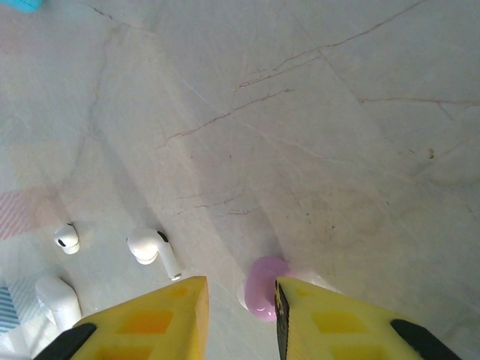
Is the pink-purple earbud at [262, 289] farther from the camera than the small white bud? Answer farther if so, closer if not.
Closer.
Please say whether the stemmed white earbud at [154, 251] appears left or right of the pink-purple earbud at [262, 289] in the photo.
Left.
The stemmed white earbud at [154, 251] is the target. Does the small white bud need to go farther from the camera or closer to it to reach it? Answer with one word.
Closer.
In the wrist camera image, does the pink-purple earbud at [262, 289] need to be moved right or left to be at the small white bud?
Left.
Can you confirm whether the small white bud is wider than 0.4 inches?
Yep.
